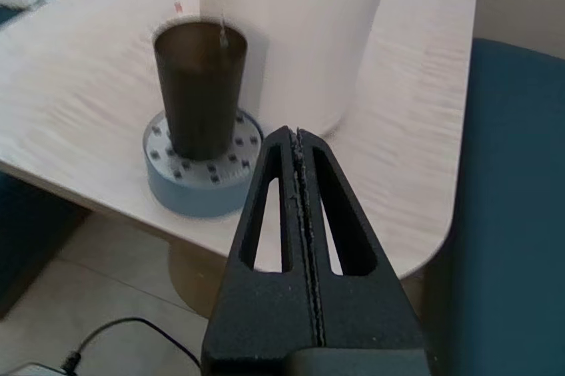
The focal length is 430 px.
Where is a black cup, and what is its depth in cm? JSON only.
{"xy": [200, 52], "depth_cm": 37.2}
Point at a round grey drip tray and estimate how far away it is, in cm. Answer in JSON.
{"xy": [200, 189], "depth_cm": 39.6}
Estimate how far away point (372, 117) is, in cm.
55.5
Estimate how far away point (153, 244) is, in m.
1.26
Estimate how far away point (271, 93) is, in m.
0.43
